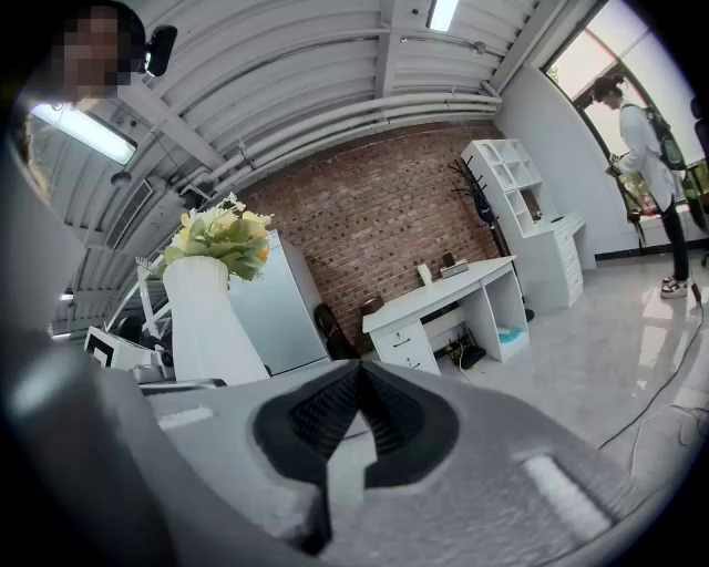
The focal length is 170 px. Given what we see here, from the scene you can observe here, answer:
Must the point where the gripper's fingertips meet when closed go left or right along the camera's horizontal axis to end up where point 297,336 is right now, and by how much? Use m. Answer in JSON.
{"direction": "left", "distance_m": 0.357}

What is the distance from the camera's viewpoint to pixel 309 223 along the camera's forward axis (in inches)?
65.09

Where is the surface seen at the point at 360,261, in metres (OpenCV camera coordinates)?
(0.039, -0.190, 1.640)

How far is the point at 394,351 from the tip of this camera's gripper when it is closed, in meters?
1.06

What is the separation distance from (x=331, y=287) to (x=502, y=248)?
179.1 cm

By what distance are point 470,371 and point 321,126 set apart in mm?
2732

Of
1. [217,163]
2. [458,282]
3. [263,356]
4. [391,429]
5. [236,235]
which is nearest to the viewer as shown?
[391,429]

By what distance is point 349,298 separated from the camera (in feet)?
5.37

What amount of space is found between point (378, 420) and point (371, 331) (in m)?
0.98

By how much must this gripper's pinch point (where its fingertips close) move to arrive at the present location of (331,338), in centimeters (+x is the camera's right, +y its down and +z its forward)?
(-15.7, 32.6, 96.5)

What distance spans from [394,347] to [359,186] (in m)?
1.58

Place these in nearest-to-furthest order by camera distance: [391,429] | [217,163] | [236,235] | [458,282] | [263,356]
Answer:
[391,429] → [236,235] → [263,356] → [458,282] → [217,163]

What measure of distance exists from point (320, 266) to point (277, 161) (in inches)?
49.14

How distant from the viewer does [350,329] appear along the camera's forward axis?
1632 mm

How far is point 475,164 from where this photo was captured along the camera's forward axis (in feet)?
4.70

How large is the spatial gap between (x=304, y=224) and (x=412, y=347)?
1.51 metres

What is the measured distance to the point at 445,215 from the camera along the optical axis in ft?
5.35

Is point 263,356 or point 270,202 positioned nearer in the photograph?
point 263,356

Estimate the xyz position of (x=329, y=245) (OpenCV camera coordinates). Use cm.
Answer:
(-27.1, -36.0, 164.6)

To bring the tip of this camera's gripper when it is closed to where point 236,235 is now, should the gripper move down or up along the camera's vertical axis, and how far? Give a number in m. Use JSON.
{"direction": "up", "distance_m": 0.103}

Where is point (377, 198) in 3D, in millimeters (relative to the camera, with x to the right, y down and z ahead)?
(215, -863, 1645)

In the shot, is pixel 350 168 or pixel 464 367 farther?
pixel 350 168

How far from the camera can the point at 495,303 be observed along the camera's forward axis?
1321mm

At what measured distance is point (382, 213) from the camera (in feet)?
5.39

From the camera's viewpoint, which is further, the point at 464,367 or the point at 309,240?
the point at 309,240

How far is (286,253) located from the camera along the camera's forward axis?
1044mm

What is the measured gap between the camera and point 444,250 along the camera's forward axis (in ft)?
5.34
